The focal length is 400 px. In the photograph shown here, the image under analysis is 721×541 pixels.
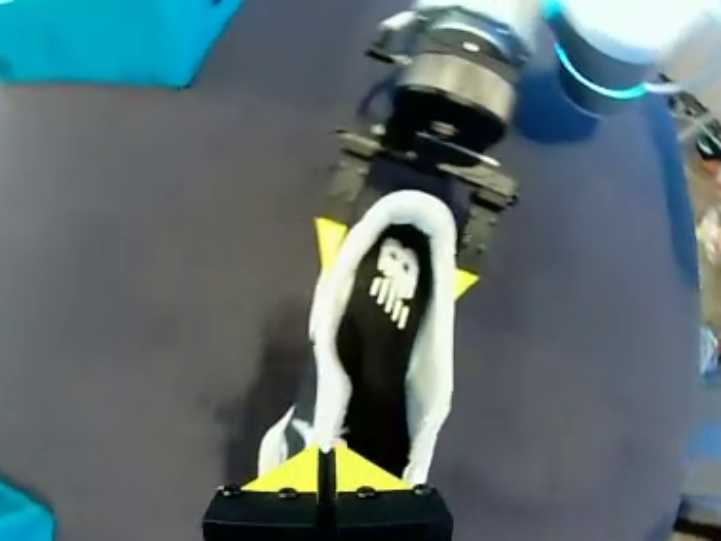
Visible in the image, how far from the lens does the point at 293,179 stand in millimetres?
330

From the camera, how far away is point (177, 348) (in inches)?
10.93

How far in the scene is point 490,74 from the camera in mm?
195

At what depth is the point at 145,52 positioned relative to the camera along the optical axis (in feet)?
0.953

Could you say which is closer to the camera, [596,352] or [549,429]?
[549,429]

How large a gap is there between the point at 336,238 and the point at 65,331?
23.7 centimetres

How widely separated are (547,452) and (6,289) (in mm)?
509

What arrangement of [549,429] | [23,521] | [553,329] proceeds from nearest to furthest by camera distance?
[23,521]
[549,429]
[553,329]

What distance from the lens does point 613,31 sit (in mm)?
216

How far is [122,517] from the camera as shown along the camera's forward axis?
0.754 ft

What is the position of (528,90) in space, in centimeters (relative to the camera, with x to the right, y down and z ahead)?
(19.9, -21.2, 40.9)

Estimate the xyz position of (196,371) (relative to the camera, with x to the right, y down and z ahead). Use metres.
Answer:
(-0.122, 0.075, 0.275)

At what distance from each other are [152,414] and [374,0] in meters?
0.501

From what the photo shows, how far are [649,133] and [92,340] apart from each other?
0.700 m

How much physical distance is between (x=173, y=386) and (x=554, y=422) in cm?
31.9

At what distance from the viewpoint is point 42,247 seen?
0.277 meters

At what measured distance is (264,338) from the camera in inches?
11.44

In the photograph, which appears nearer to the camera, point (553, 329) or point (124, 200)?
point (124, 200)

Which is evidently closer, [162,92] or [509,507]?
[509,507]

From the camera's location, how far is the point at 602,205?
1.248 feet

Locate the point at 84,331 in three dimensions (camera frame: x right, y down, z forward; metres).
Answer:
(-0.222, 0.047, 0.267)

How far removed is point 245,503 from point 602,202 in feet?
1.452

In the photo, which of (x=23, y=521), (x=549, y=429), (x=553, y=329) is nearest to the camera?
(x=23, y=521)
